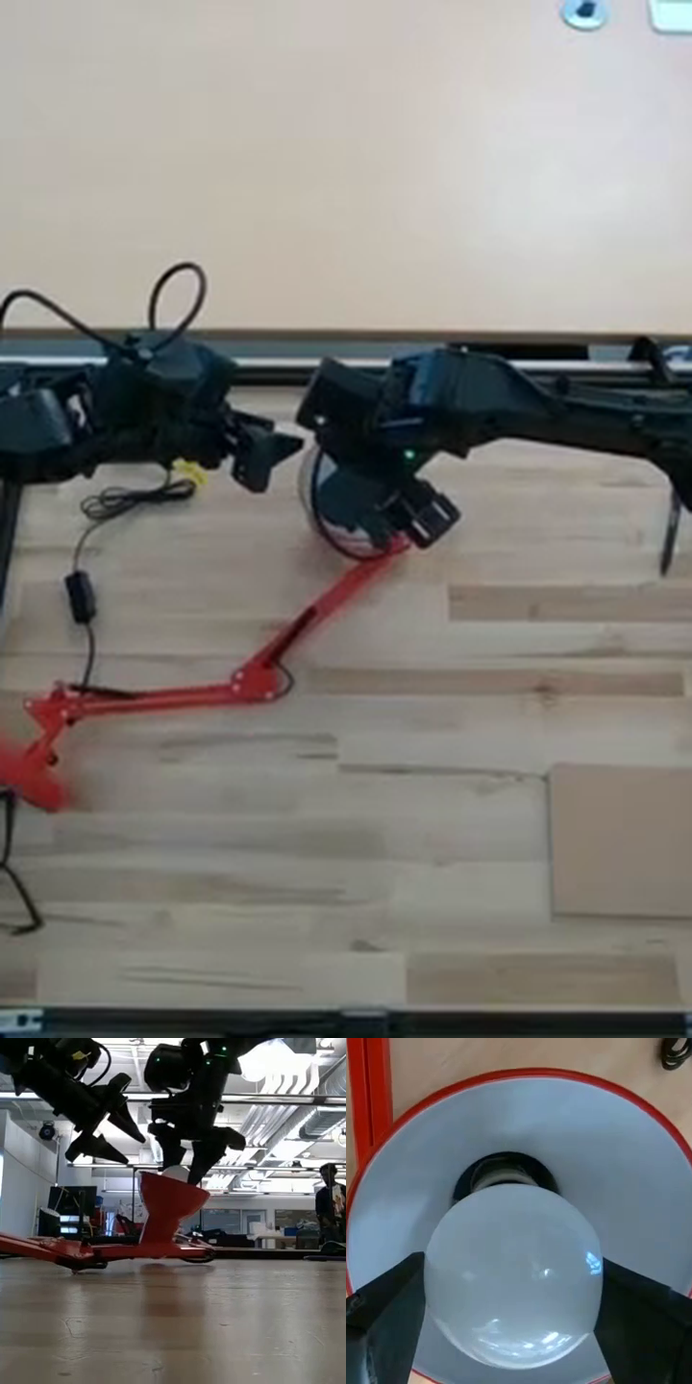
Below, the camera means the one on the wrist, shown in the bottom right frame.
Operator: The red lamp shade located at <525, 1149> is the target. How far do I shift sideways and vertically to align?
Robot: 0.6 cm to the right / 3.9 cm up.
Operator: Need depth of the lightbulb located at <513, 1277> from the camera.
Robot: 8.8 cm.
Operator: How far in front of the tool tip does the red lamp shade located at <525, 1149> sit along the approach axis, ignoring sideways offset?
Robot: 0.6 cm.
